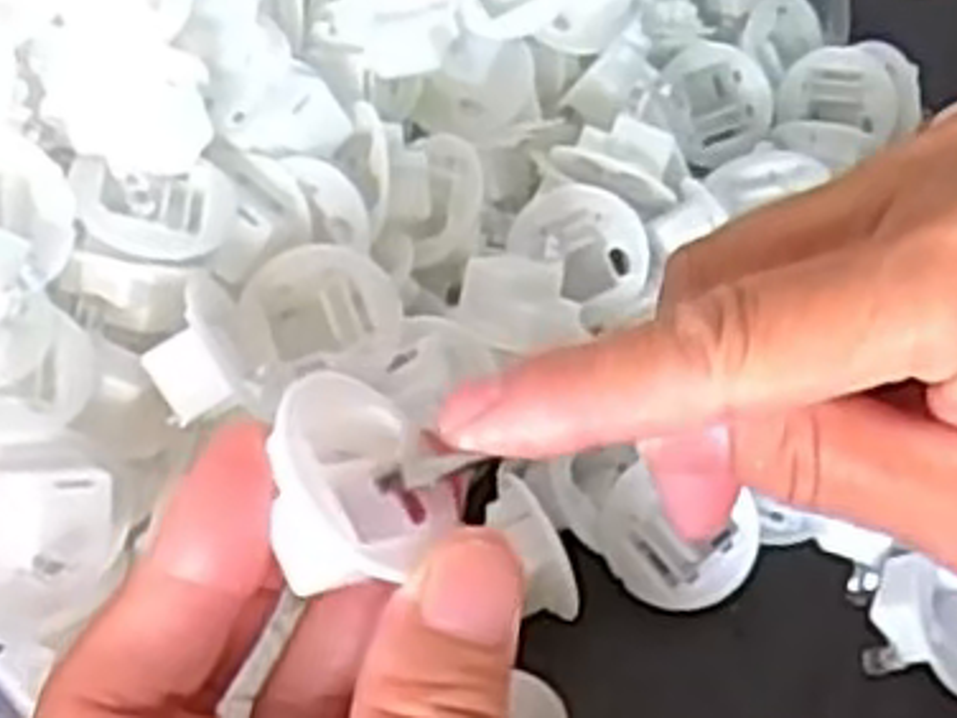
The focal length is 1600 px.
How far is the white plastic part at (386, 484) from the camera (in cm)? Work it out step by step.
Endpoints: (324, 370), (324, 594)
True size ≈ 3.2 cm
Size in pixels = 594 − 370 = 224 px
Distance = focal length × true size ÷ size in pixels = 1600 × 3.2 ÷ 224 = 22.9 cm
